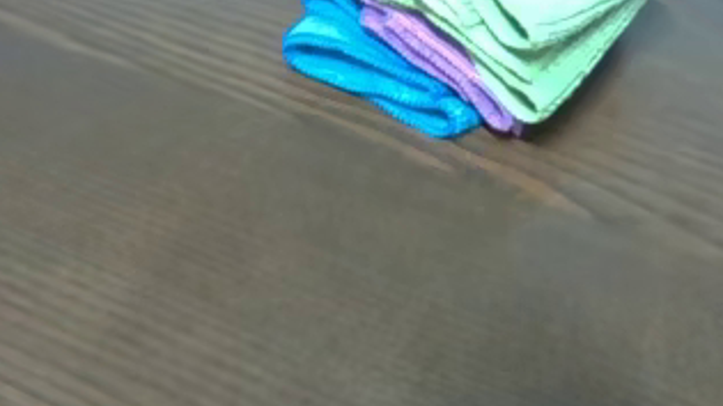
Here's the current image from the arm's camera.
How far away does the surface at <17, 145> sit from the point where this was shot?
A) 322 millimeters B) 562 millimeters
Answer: A
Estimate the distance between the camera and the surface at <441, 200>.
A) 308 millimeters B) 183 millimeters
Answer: A
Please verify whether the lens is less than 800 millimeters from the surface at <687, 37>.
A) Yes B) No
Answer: A
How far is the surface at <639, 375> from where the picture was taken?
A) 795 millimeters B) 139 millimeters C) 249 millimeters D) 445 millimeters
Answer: C
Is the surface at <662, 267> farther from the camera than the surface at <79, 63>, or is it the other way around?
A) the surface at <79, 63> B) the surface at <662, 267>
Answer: A
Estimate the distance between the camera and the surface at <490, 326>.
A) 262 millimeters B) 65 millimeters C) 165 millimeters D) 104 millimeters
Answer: A
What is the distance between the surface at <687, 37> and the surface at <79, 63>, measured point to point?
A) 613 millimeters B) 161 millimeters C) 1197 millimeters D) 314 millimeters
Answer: D
